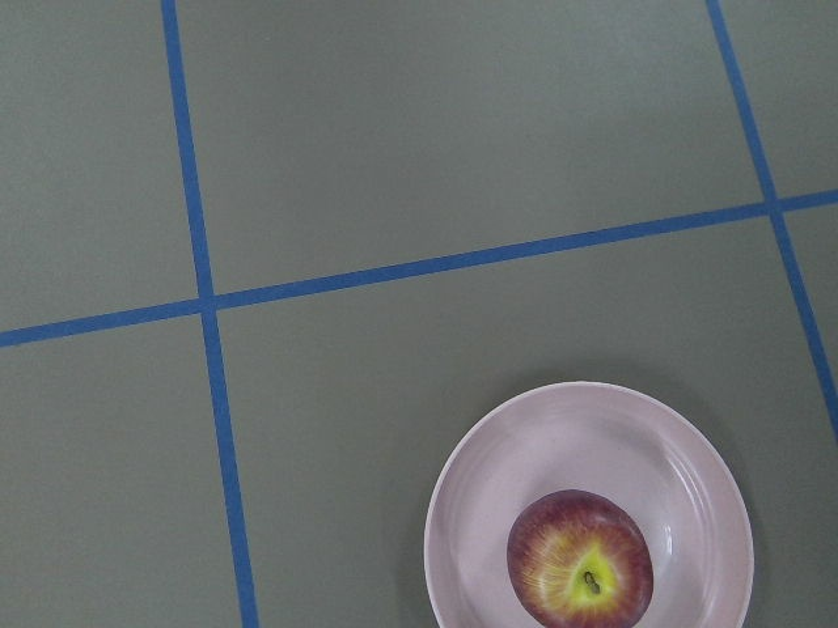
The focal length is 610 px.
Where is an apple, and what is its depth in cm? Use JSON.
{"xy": [578, 552], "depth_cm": 31.9}
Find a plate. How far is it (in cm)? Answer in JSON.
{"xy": [604, 438], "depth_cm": 39.9}
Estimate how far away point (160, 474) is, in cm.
38.7
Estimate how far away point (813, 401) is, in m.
0.41
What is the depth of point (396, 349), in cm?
40.7
